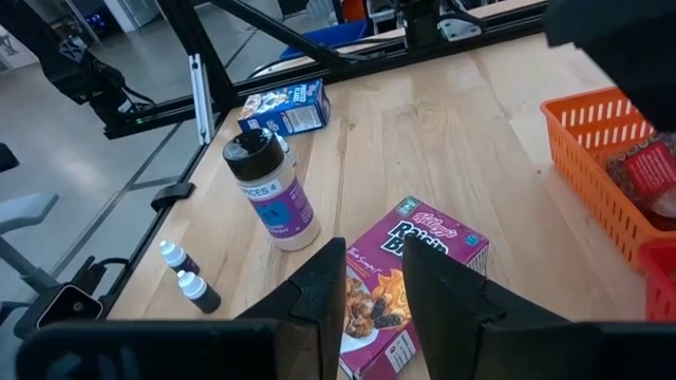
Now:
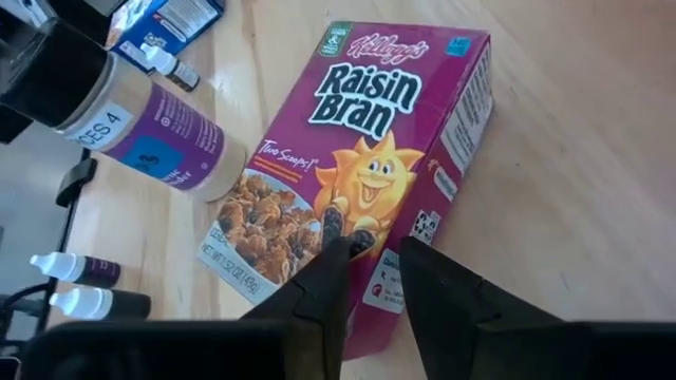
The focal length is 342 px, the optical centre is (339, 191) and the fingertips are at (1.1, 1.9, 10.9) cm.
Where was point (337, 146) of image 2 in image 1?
[394, 266]
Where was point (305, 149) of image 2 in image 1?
[375, 261]
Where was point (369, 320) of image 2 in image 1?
[382, 368]
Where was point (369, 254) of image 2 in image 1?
[395, 329]
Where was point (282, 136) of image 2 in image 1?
[363, 249]
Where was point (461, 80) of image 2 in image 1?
[468, 258]
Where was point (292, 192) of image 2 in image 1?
[360, 281]
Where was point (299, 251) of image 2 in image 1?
[356, 314]
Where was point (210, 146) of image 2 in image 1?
[306, 218]
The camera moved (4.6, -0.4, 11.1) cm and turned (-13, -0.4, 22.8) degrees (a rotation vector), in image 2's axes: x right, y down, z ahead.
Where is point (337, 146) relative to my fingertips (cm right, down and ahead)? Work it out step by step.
Same point in image 1: (394, 266)
Lens distortion: small
With the camera's turn undone = (394, 266) rotated by (13, 0.4, -22.8) degrees = (405, 162)
Shift in x = 405 - 337 = 68 px
Pixels from centre = 405 - 339 = 66 px
Depth = (focal length × move right - pixels from centre × move ahead) / shift = (342 × 4.6 - 66 × 11.1) / 68 = (1573.2 - 732.6) / 68 = 840.6 / 68 = 12.4 cm
Right of the camera = (x - centre x) × depth / focal length = (337 - 339) × 12.4 / 342 = -0.1 cm
Down from the camera = (y - centre y) × depth / focal length = (146 - 191) × 12.4 / 342 = -1.6 cm
Offset = (right, down, depth) - fingertips = (-0.1, -1.6, 12.4) - (1.1, 1.9, 10.9) = (-1.2, -3.5, 1.5) cm
If I closed now, would that point be between the fingertips? no
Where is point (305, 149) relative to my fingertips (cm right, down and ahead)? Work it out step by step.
Same point in image 1: (375, 261)
Lens distortion: small
With the camera's turn undone = (375, 261) rotated by (13, 0.4, -22.8) degrees = (386, 165)
Shift in x = 386 - 305 = 81 px
Pixels from centre = 386 - 339 = 47 px
Depth = (focal length × move right - pixels from centre × move ahead) / shift = (342 × 4.6 - 47 × 11.1) / 81 = (1573.2 - 521.7) / 81 = 1051.5 / 81 = 13.0 cm
Right of the camera = (x - centre x) × depth / focal length = (305 - 339) × 13.0 / 342 = -1.3 cm
Down from the camera = (y - centre y) × depth / focal length = (149 - 191) × 13.0 / 342 = -1.6 cm
Offset = (right, down, depth) - fingertips = (-1.3, -1.6, 13.0) - (1.1, 1.9, 10.9) = (-2.4, -3.5, 2.1) cm
If I closed now, would that point be between the fingertips? no
